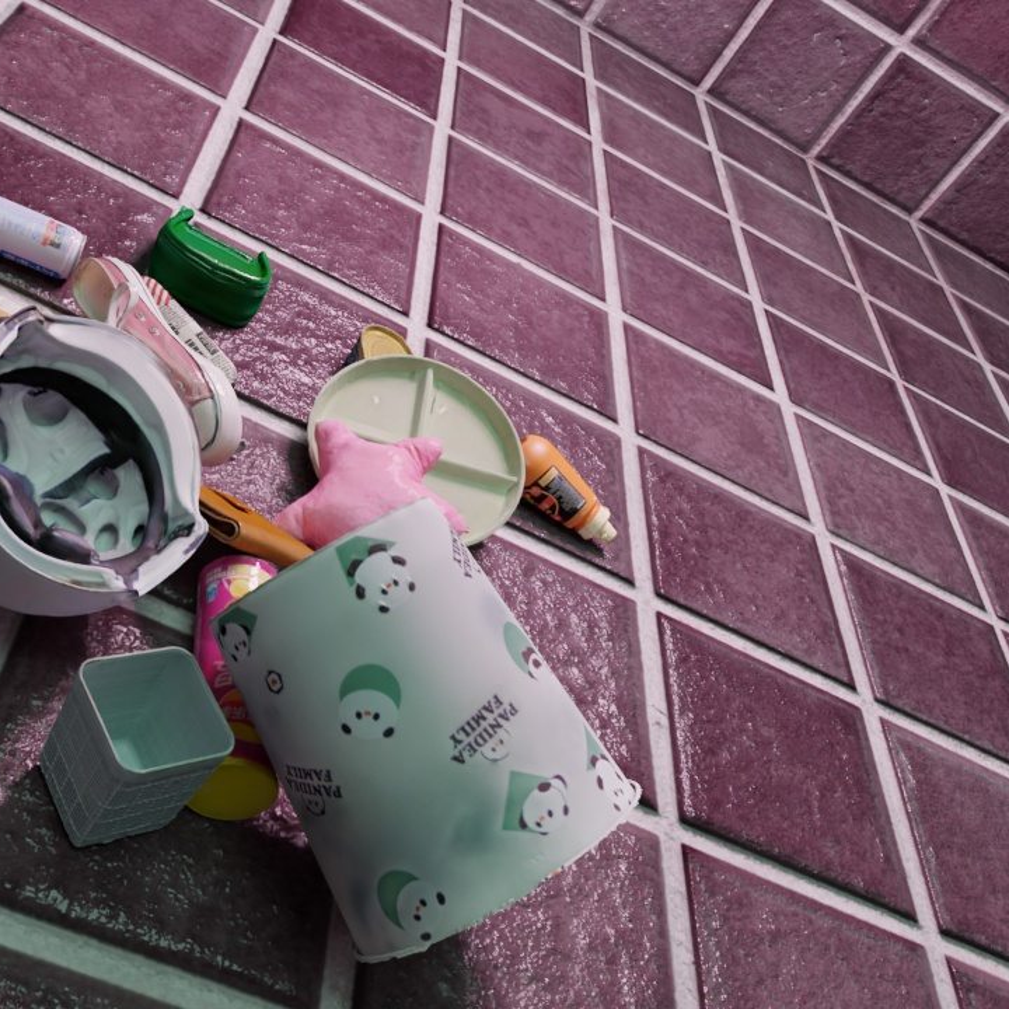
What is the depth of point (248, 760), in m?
0.963
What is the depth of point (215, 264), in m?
1.359
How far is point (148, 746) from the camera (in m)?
0.836
